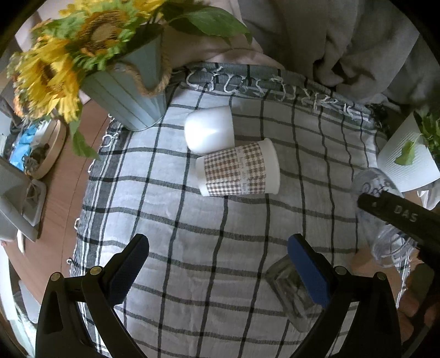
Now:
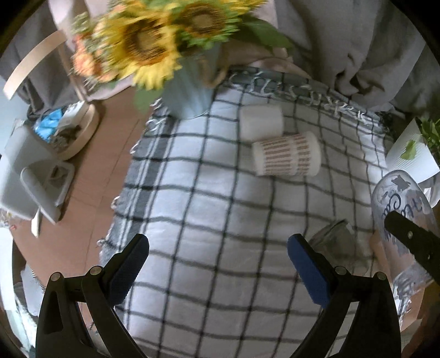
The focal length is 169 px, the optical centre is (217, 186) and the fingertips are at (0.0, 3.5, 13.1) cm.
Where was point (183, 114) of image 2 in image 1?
[133, 126]
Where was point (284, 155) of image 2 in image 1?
[231, 172]
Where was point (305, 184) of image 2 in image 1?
[267, 201]
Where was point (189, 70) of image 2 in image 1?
[118, 84]
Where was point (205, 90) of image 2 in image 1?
[149, 99]
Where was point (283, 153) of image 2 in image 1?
[229, 170]
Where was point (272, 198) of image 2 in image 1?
[223, 221]
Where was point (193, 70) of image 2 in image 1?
[123, 82]
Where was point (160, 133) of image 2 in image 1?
[113, 149]
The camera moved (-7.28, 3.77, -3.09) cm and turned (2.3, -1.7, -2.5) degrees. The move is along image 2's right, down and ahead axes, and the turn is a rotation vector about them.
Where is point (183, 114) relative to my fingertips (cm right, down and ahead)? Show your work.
Match in image 1: (133, 126)
Lens distortion: too large to triangulate
Depth by eye ≈ 30.7 cm
Right of the camera ≈ -6.8 cm
Down from the camera ≈ -14.2 cm
Offset = (right, down, depth) − fingertips = (-6.8, -14.2, 30.7) − (0.0, 3.5, 13.1) = (-6.8, -17.7, 17.6) cm
Between the fingers? no
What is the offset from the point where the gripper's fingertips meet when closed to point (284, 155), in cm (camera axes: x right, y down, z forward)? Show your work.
Match in image 1: (231, 172)
Lens distortion: too large to triangulate
Depth by eye ≈ 22.0 cm
Right of the camera ≈ 9.3 cm
Down from the camera ≈ -4.4 cm
Offset = (right, down, depth) − fingertips = (9.3, -4.4, 22.0) − (0.0, 3.5, 13.1) = (9.3, -7.9, 8.9) cm
Between the fingers? no
